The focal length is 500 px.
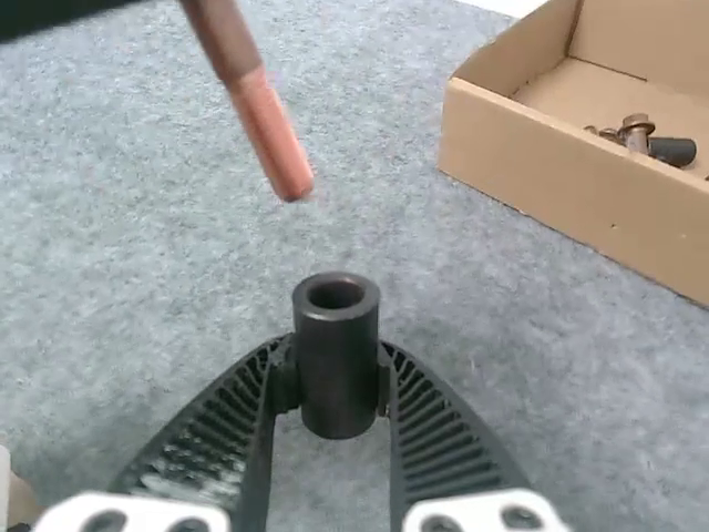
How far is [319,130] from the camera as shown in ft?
1.230

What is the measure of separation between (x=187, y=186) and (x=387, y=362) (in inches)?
10.38

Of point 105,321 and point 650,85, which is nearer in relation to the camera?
point 105,321

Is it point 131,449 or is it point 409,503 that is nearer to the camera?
point 409,503

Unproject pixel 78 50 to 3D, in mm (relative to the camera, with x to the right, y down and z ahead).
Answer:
(-264, -198, 459)

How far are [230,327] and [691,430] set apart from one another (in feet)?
0.760

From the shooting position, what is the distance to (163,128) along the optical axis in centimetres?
38.0

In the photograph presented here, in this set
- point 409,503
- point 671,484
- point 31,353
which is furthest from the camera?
point 31,353

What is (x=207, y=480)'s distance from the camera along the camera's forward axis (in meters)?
0.083

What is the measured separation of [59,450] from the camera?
23.3cm

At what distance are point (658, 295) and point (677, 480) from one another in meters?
0.099

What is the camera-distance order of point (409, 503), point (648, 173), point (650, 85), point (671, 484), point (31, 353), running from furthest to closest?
point (650, 85) > point (31, 353) > point (648, 173) > point (671, 484) > point (409, 503)

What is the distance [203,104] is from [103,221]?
0.426 ft

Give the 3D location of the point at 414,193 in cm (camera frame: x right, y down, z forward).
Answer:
(3.3, -4.8, 33.0)

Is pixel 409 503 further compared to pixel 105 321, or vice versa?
pixel 105 321

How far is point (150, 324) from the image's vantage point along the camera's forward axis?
27.4 cm

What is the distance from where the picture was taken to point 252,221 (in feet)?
1.050

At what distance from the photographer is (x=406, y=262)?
0.968 feet

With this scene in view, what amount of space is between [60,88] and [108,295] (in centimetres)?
24.1

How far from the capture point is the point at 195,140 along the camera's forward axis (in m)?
0.369

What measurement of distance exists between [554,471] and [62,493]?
0.718 ft

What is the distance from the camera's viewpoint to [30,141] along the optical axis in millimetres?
378

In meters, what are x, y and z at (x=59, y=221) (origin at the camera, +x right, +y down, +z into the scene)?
(-0.199, -0.029, 0.326)
